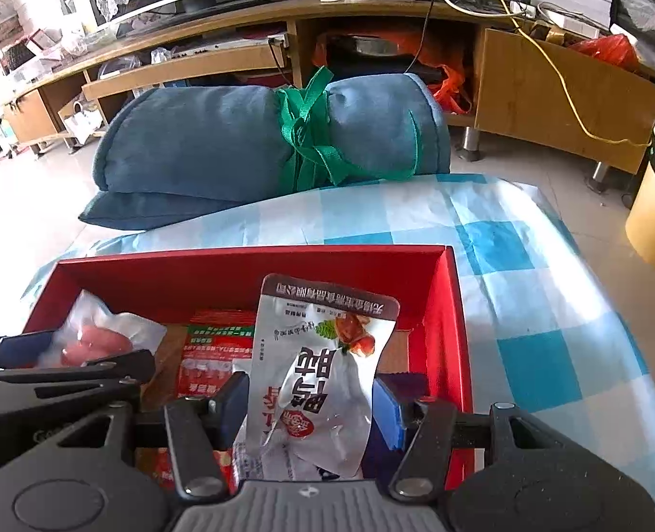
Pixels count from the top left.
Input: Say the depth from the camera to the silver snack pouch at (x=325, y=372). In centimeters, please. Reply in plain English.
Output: The distance between the lens and the silver snack pouch at (x=325, y=372) is 13.3 cm.
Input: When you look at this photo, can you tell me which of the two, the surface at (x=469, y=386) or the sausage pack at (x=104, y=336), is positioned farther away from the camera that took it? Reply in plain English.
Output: Looking at the surface at (x=469, y=386) and the sausage pack at (x=104, y=336), the one further back is the sausage pack at (x=104, y=336).
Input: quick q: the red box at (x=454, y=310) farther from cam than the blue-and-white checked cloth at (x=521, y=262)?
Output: no
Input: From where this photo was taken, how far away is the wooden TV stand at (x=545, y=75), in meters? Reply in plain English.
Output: The wooden TV stand at (x=545, y=75) appears at a camera distance of 0.507 m.
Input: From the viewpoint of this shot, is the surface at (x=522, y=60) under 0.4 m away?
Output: no
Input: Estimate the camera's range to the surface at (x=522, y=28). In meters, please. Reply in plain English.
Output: The range from the camera to the surface at (x=522, y=28) is 0.482 m.
